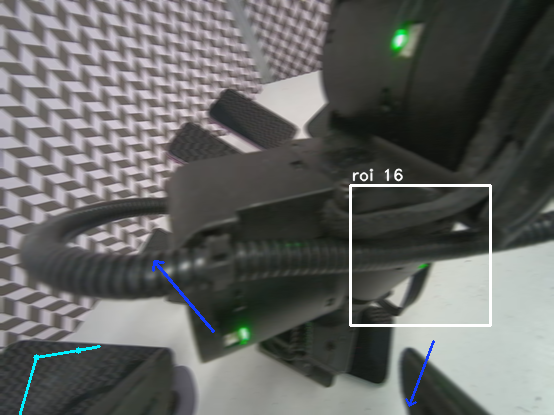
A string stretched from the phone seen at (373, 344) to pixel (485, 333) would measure 0.10 metres.
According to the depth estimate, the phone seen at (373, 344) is 0.22 metres from the camera.
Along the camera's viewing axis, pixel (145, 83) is 0.58 metres out.
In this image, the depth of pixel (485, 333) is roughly 0.19 metres.
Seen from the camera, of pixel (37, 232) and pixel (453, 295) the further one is pixel (453, 295).
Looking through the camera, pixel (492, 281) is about 0.21 metres away.
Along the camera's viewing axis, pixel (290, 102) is 0.64 metres out.
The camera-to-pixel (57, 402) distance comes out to 0.20 metres.
